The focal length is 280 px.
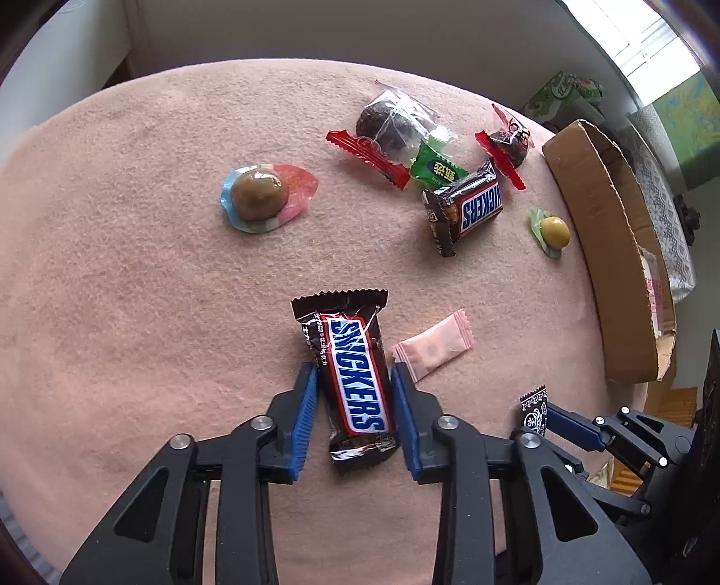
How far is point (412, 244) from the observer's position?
15.1 cm

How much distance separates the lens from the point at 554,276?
0.593 feet

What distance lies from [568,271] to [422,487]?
20.7 cm

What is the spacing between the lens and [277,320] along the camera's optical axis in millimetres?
125

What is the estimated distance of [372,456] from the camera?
109 millimetres

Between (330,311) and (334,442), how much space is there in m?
0.06

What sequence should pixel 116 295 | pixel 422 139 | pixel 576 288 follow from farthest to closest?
pixel 576 288
pixel 422 139
pixel 116 295

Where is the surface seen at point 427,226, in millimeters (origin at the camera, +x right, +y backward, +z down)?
(43, -156, -43)

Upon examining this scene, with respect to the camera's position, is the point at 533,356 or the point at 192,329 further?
the point at 533,356

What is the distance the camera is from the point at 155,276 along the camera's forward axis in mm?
112

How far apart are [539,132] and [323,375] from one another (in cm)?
34.6

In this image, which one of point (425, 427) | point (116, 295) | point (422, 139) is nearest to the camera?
point (425, 427)

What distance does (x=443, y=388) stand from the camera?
0.454ft

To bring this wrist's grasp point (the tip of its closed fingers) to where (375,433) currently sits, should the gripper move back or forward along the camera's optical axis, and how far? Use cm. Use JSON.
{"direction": "back", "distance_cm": 2.5}

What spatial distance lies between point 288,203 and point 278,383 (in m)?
0.09

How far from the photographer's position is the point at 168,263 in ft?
0.38

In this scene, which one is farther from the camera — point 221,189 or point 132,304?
point 221,189

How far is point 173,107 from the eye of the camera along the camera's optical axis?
128 mm

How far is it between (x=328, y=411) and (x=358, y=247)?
82mm

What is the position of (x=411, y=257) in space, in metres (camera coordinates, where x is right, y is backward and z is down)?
(0.031, -0.149, -0.023)

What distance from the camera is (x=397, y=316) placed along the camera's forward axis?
14.1 centimetres

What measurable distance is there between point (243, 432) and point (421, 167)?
15.9 centimetres

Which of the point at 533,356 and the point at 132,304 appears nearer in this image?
the point at 132,304

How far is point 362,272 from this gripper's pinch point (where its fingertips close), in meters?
0.05

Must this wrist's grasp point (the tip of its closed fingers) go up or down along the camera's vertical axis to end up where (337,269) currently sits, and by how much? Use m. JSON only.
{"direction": "up", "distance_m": 0.049}

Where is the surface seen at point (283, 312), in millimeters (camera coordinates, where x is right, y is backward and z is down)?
(-33, -127, 6)

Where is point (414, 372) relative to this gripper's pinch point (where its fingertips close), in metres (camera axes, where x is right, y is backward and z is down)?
(0.031, -0.005, 0.003)
